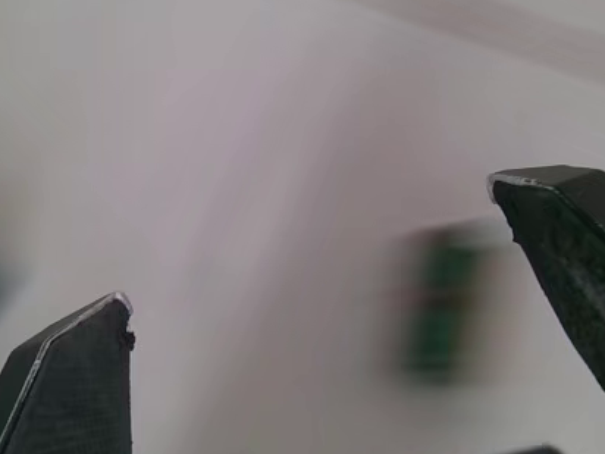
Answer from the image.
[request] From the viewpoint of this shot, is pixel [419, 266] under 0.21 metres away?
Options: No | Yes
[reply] Yes
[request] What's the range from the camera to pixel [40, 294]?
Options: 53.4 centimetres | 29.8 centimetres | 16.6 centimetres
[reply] 16.6 centimetres
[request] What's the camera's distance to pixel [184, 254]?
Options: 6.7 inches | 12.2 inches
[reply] 6.7 inches
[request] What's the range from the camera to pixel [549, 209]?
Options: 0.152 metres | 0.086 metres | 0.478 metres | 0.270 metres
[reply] 0.086 metres
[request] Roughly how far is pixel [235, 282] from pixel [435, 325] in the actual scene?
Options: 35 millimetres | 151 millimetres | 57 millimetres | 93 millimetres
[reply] 57 millimetres
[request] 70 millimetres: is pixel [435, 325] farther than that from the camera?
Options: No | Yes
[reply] Yes
